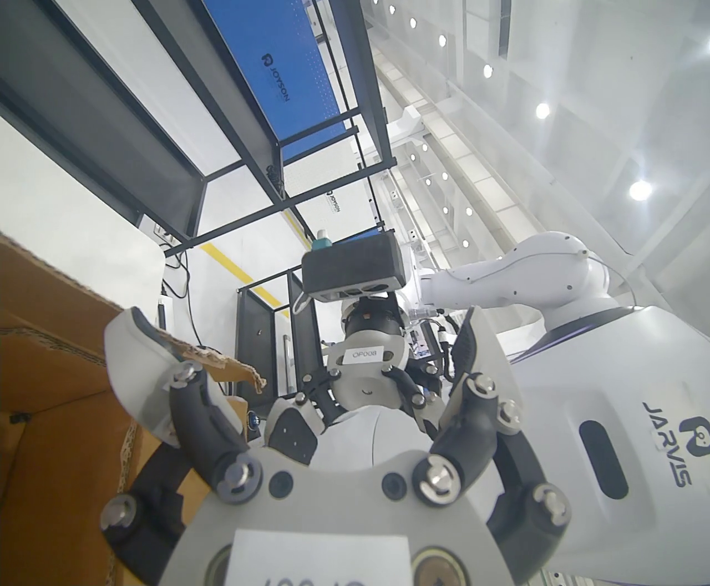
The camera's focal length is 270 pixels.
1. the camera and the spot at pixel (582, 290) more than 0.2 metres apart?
Yes.
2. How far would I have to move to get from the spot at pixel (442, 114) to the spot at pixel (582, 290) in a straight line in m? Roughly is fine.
6.2 metres.
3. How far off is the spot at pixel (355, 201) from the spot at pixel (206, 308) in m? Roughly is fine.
2.5 metres.
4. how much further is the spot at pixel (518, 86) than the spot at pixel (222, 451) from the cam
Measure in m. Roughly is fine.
3.7 metres.
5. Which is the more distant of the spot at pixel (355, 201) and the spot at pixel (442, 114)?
The spot at pixel (442, 114).
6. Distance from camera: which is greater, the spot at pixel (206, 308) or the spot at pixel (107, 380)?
The spot at pixel (206, 308).
